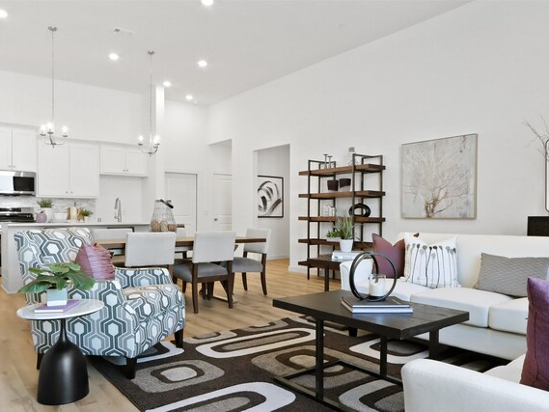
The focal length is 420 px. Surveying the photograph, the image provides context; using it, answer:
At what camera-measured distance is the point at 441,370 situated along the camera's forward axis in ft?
3.85

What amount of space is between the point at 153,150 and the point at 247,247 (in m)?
3.57

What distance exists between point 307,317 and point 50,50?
542 centimetres

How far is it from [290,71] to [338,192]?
2.47 metres

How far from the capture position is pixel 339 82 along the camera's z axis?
21.3ft

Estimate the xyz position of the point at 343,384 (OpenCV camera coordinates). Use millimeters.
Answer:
(398, 1039, 2475)

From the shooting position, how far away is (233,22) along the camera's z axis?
5.38 metres

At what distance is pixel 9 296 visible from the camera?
5.01 metres

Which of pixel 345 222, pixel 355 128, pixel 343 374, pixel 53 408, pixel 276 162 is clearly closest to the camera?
pixel 53 408

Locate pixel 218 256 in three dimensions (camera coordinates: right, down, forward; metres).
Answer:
(-0.57, 0.51, 4.34)

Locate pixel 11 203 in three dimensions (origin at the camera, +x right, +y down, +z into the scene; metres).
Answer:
(-4.44, -0.05, 7.08)

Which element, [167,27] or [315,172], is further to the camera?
[315,172]

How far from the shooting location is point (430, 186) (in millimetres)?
5260

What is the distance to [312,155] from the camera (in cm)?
695

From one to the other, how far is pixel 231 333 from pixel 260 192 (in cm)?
556

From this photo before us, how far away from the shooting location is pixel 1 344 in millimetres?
3202

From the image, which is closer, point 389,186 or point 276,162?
point 389,186

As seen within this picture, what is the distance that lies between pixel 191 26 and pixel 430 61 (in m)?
3.07

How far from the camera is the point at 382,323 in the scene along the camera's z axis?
6.63ft

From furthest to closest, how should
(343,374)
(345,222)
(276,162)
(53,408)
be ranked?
(276,162) → (345,222) → (343,374) → (53,408)

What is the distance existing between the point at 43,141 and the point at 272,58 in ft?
13.5

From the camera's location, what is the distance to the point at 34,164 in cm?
702

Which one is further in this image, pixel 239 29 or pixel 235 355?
pixel 239 29
